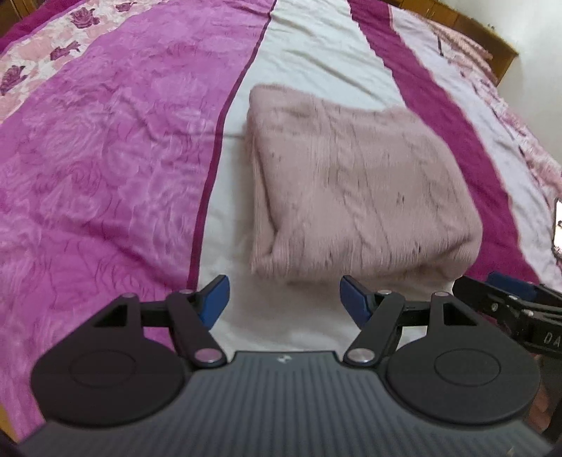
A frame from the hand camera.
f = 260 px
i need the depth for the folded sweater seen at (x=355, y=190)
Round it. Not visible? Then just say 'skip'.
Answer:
It's about 0.21 meters away.
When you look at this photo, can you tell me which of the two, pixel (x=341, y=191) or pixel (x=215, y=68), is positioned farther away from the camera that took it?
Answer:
Pixel (x=215, y=68) is the more distant one.
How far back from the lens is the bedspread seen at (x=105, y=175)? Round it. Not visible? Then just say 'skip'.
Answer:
Close to 0.21 meters.
